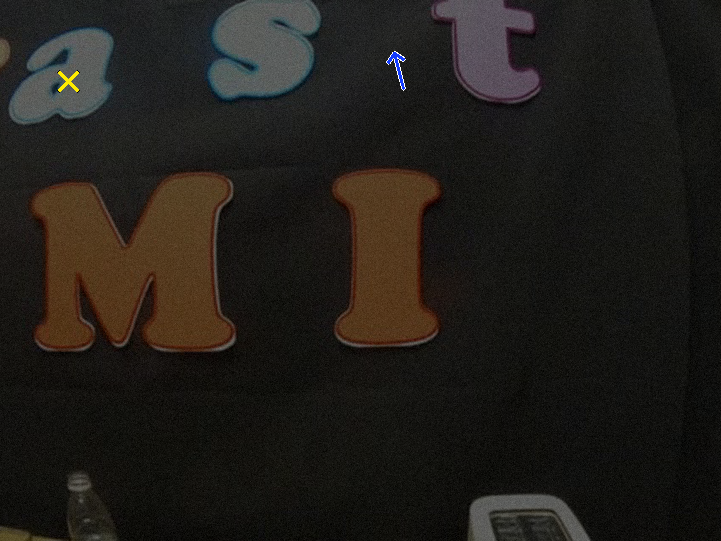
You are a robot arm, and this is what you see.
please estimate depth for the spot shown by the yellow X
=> 875 millimetres.
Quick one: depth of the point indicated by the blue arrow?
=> 889 millimetres.
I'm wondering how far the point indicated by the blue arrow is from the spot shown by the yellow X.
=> 617 millimetres.
